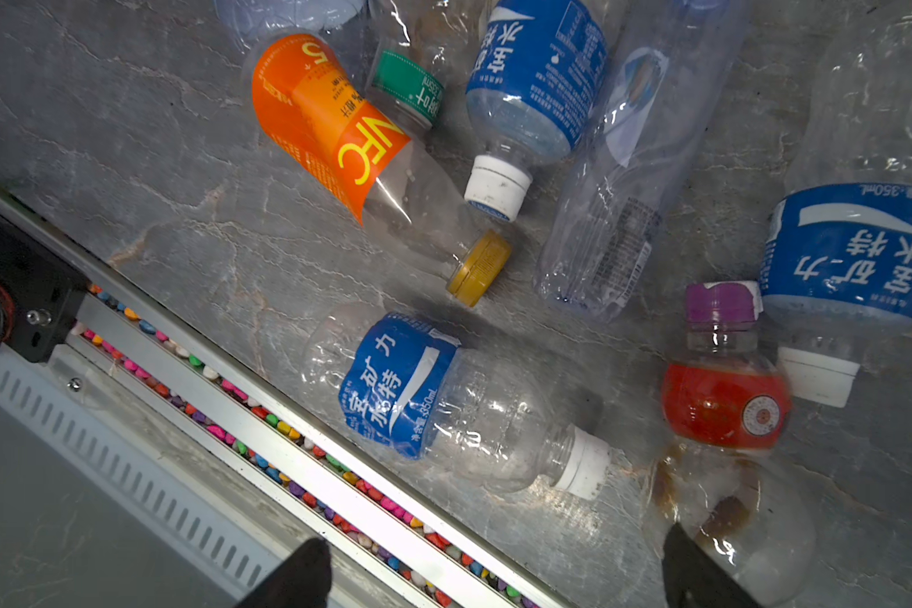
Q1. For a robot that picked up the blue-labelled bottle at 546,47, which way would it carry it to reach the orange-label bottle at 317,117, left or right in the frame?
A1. Left

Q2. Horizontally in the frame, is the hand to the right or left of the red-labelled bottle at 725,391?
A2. Left

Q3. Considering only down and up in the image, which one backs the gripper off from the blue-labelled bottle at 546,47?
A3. Down

